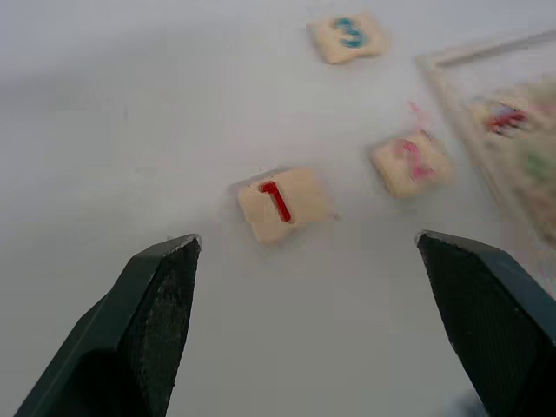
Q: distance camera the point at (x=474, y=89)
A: 19.7 cm
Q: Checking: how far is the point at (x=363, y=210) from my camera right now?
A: 16.9 cm
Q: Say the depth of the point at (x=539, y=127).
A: 19.4 cm
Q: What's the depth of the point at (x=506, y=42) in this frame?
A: 21.1 cm
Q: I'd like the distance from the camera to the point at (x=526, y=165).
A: 18.6 cm
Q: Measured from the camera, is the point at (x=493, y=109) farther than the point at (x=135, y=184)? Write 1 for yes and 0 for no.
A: 1
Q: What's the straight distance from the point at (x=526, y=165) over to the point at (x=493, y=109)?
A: 3.7 cm
